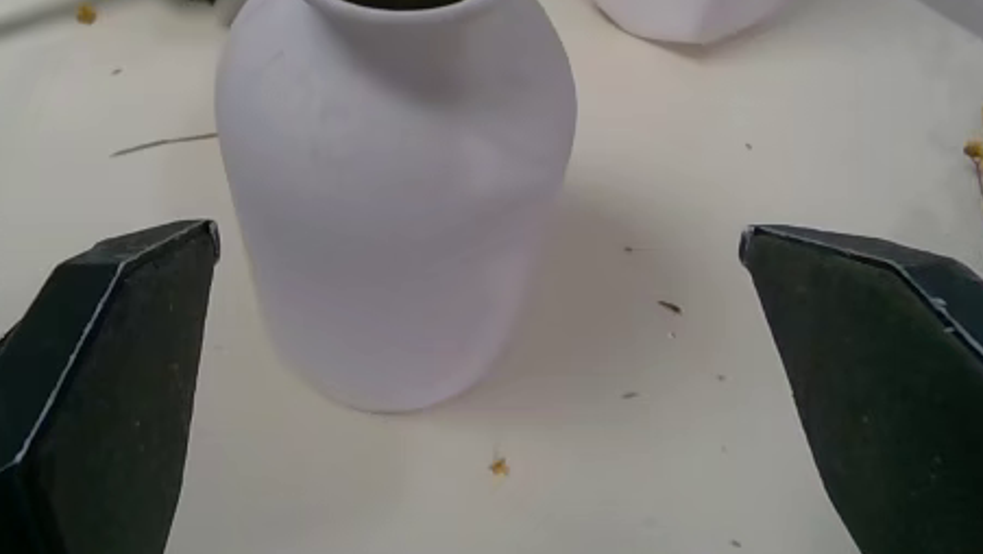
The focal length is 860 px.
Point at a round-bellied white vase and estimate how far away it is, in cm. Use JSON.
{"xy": [395, 142], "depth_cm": 17.0}
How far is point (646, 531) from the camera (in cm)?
22.8
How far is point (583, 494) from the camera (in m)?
0.232
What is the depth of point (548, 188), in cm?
18.5
